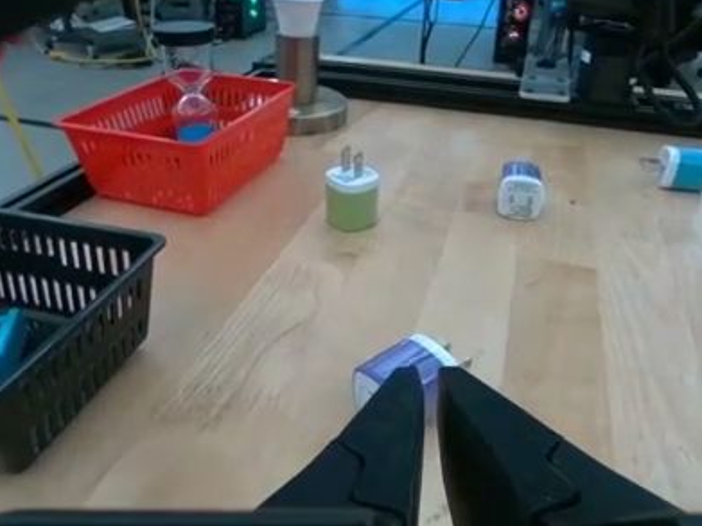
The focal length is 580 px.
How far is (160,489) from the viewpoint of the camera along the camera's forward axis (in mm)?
215

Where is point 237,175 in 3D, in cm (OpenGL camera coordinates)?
(-8.1, 6.3, -42.3)

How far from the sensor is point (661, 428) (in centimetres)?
24.1

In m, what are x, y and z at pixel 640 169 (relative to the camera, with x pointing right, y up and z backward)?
(0.243, 0.078, -0.481)

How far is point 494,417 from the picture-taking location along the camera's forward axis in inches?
3.17

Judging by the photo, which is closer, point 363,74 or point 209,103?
point 209,103

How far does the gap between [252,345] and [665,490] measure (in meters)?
0.189

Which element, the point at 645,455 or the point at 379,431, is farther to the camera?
the point at 645,455

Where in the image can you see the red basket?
[176,137]

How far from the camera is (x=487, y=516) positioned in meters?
0.073

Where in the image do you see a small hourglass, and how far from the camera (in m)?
(189, 103), 0.462 m

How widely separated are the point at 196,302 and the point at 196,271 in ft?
0.098

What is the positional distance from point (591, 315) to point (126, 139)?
0.977 ft

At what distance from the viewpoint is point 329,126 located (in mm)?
543

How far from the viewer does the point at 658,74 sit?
58.8 centimetres

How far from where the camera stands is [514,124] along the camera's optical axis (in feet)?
1.871

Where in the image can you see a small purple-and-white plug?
[408, 354]

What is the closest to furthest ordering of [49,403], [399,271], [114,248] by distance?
[49,403] → [114,248] → [399,271]

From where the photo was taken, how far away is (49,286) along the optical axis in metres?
0.290

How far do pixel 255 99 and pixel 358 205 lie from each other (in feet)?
0.534
